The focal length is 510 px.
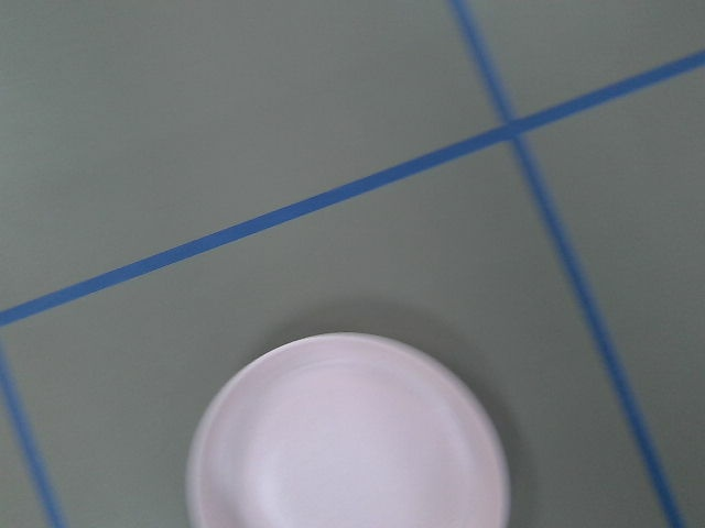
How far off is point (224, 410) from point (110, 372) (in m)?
0.086

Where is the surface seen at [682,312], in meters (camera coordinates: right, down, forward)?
(0.219, 0.031, 0.339)

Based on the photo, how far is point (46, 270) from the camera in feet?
1.173

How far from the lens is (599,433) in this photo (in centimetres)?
33.9

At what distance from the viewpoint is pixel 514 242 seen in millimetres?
341

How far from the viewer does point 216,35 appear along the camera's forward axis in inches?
13.92

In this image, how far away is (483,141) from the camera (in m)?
0.346

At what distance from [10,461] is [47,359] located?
0.240 ft

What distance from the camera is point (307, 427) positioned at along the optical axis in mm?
346

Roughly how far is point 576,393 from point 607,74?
0.708 ft

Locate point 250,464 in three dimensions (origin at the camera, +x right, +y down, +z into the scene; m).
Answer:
(-0.069, 0.135, 0.347)

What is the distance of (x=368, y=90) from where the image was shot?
1.141ft

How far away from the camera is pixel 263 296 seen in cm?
34.6

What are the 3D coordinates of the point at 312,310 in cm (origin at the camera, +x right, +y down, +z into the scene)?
(-2.7, 3.0, 34.4)

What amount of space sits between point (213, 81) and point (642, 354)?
1.132 ft

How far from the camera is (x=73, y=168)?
36.1cm

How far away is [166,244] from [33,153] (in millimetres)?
115

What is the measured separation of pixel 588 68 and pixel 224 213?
267 mm
